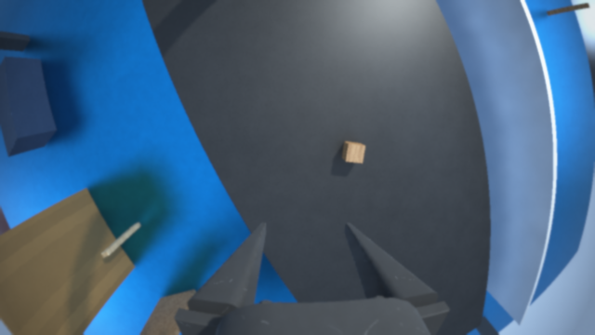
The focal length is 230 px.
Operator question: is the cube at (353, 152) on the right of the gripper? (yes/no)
yes
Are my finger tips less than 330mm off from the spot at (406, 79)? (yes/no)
no
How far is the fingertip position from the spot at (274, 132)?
325mm
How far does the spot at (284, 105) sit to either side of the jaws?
left by 25mm
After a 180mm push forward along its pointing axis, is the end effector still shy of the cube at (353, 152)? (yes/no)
yes
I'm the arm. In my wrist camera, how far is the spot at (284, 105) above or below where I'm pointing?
up by 88mm
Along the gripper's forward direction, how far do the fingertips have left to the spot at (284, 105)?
320mm
